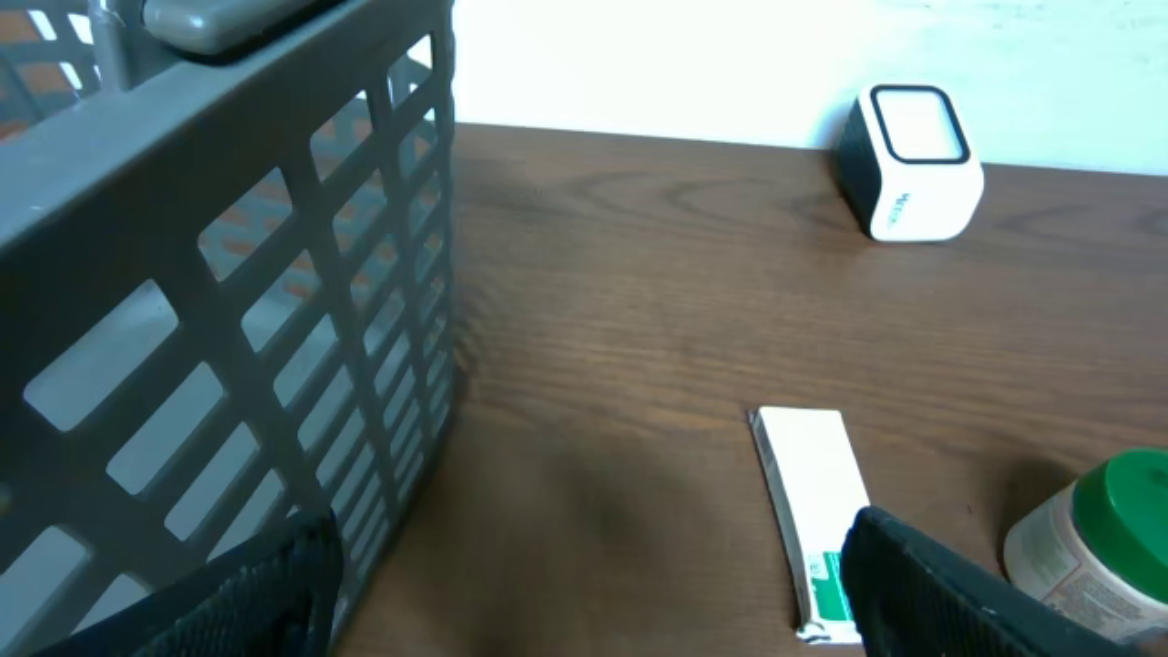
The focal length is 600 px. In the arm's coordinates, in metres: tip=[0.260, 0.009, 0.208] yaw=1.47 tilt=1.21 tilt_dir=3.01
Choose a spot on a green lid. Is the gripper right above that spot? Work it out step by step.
Green lid: pixel (1121, 491)
Spot straight below the gripper: below the image
Gap right in the image ~ 0.244 m
Gap up in the image ~ 0.084 m
Image right, in the arm's axes = (cos(yaw), sin(yaw)) = (cos(1.47), sin(1.47)) = (0.101, 0.995)
Image up, in the arm's axes = (-sin(yaw), cos(yaw)) = (-0.995, 0.101)
Move = gap right * image right + gap up * image up = 0.244 * (0.101, 0.995) + 0.084 * (-0.995, 0.101) = (-0.059, 0.251) m
Goal = tip + move = (0.260, 0.009) + (-0.059, 0.251) = (0.201, 0.260) m
Distance to move = sqrt((-0.059)**2 + 0.251**2) = 0.258 m
Lined up (within 0.02 m)? 0.258 >= 0.02, so no
